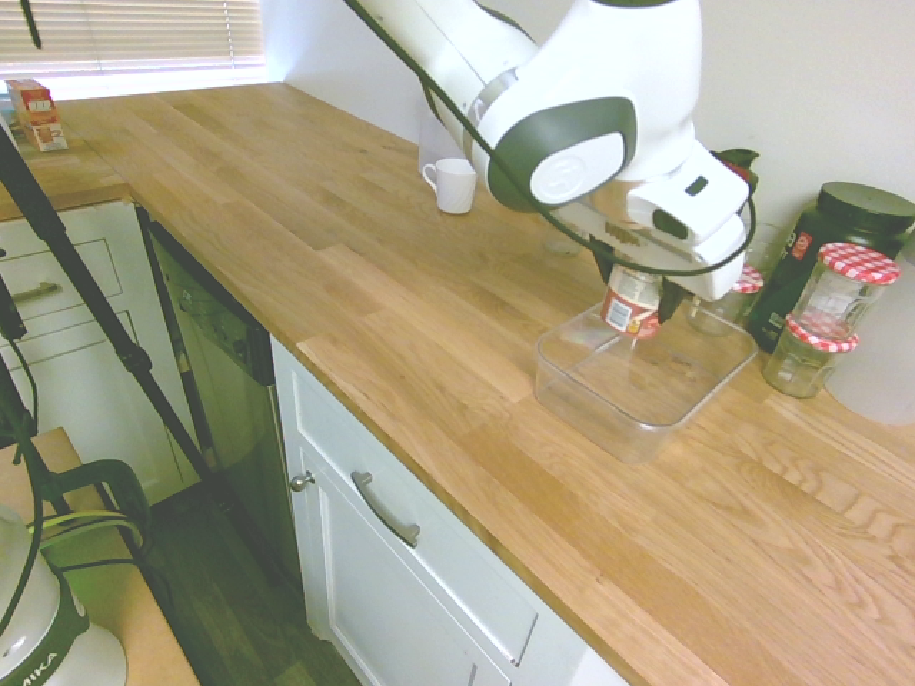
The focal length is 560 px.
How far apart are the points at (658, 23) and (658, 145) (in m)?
0.089
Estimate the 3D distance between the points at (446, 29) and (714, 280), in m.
0.291
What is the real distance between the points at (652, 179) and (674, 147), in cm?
2.6
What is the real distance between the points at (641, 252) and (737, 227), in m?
0.095
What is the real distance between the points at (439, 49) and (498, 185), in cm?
12.2
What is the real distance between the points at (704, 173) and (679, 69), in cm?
10.0
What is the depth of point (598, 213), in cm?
54.3
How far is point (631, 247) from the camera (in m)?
0.538
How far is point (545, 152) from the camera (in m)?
0.365
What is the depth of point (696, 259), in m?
0.472
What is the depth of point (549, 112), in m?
0.360
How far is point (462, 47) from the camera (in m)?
0.421
